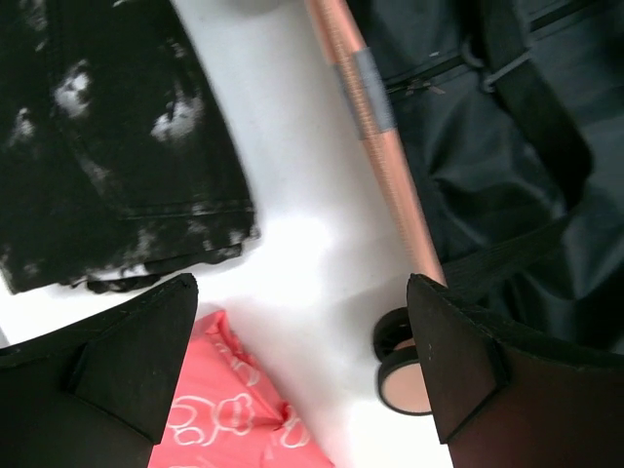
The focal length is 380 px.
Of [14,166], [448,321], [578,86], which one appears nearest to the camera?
[448,321]

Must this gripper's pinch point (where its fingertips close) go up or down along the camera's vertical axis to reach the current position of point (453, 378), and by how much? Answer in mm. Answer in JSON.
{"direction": "down", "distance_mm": 20}

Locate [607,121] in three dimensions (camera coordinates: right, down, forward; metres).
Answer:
(0.164, -0.066, 0.211)

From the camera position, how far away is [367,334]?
28.9cm

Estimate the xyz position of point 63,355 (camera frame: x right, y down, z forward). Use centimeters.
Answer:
(-4.9, 2.3, 7.4)

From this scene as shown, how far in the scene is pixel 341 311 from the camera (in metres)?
0.29

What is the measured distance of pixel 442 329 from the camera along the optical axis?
10.6 centimetres

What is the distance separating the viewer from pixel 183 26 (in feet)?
0.79

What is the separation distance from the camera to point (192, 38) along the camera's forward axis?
26.6 cm

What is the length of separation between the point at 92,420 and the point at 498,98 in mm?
247

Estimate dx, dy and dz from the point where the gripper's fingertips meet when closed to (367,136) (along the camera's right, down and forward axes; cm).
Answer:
(2.7, -5.7, 0.1)

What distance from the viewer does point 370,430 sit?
305mm

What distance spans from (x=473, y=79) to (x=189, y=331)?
0.21m

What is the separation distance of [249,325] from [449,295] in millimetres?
218

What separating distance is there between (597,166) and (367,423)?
24.0cm

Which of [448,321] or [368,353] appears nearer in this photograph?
[448,321]

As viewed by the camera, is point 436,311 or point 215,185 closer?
point 436,311

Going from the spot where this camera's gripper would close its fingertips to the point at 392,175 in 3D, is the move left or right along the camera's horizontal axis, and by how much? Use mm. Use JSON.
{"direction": "right", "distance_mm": 37}

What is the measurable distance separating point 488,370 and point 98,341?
8.4cm

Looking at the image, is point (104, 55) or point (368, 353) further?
point (368, 353)

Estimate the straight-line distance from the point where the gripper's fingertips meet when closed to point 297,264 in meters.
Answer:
0.14

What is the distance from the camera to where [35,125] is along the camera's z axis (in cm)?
23.4

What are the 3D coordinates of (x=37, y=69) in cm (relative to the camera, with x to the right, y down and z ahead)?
(-16.5, -10.1, 22.5)

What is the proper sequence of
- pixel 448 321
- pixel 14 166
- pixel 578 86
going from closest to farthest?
pixel 448 321 < pixel 578 86 < pixel 14 166

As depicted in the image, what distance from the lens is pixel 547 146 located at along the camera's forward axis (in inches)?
8.47

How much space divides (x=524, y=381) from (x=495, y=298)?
16.2 centimetres

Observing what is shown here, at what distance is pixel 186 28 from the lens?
0.868ft
